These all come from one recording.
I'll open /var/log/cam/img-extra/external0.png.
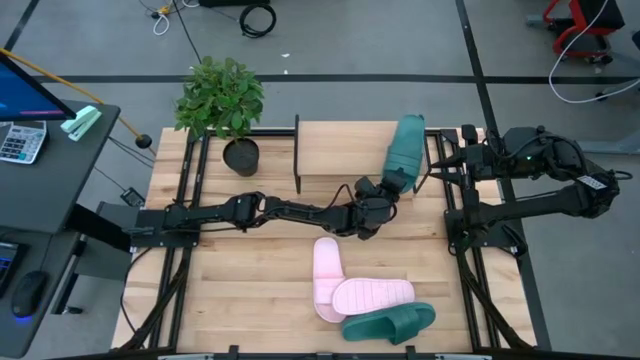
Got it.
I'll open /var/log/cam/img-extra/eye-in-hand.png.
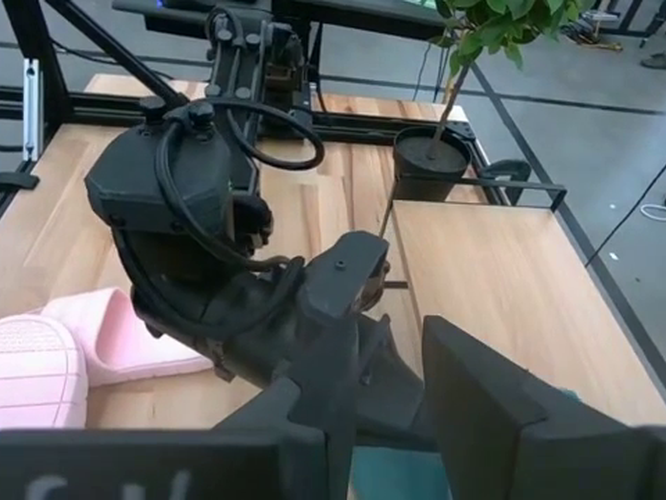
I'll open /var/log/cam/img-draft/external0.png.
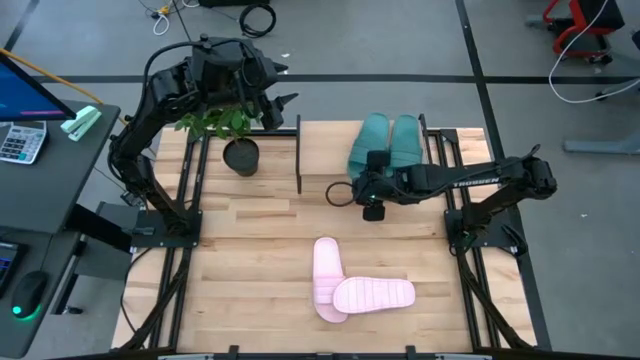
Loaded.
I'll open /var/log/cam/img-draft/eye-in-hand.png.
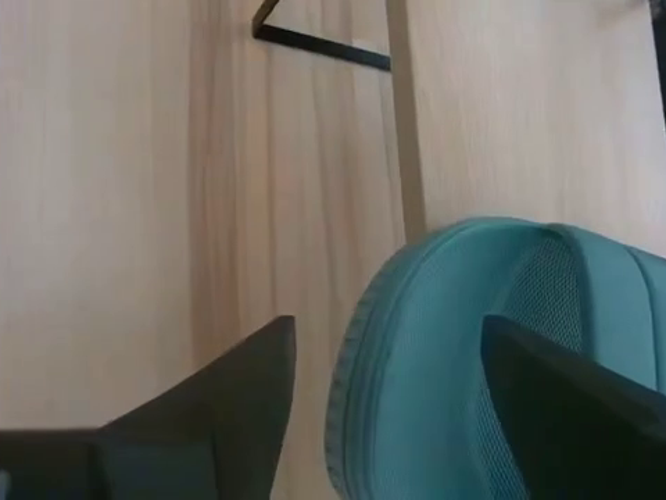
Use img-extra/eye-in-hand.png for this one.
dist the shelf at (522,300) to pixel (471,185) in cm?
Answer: 36.8 centimetres.
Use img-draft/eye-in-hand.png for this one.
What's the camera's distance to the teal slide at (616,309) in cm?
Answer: 11.6 centimetres.
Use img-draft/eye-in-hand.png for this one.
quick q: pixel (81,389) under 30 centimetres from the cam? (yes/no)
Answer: Yes.
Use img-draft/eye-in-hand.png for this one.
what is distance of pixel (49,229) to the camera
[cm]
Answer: 22.2 centimetres.
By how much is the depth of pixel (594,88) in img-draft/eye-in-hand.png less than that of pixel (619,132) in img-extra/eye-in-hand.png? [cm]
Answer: 248.4 centimetres.
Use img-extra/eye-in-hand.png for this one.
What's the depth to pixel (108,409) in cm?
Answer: 45.0 centimetres.
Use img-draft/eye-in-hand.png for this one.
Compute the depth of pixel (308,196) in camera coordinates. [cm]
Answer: 29.5 centimetres.
